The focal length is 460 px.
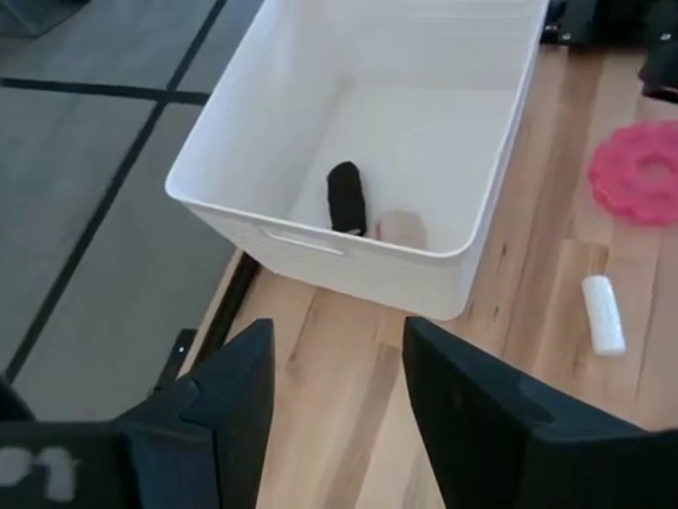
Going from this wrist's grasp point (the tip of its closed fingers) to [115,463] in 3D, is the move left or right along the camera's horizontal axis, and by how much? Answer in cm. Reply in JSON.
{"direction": "left", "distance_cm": 1.8}

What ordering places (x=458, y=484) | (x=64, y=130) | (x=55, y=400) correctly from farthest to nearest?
(x=64, y=130), (x=55, y=400), (x=458, y=484)

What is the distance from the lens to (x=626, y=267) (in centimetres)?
51.4

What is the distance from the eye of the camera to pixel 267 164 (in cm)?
58.3

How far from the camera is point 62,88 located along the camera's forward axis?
253.1cm

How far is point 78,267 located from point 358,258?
1862mm

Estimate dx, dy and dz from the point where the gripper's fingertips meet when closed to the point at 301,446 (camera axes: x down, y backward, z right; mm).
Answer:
(196, -401, -44)

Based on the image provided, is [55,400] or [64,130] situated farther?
[64,130]

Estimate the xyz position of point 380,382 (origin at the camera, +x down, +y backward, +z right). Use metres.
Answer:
(0.145, -0.521, 0.046)

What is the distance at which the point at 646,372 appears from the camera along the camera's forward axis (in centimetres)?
46.6

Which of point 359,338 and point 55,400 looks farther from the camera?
point 55,400

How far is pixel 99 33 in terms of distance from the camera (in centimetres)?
269.7

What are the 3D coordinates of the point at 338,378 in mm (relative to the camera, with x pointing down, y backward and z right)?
(144, -535, -2)

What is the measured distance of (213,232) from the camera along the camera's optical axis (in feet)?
5.82

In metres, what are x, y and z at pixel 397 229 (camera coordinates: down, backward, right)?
(-0.029, -0.552, 0.068)

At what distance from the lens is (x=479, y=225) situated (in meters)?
0.35

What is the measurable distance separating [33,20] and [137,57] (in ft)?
3.66

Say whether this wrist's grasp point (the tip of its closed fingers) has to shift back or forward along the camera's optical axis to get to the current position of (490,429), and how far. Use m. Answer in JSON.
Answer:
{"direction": "back", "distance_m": 0.042}

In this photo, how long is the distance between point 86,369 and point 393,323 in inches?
60.39

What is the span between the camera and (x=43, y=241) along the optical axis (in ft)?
6.58

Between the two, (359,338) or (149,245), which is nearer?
(359,338)

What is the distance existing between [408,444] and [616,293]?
27.1cm

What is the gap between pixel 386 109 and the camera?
2.247ft

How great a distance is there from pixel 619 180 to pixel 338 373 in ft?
1.27

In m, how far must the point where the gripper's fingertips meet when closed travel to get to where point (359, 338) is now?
0.45

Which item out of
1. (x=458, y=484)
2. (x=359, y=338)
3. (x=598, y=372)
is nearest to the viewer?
(x=458, y=484)

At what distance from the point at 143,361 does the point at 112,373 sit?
0.13 meters
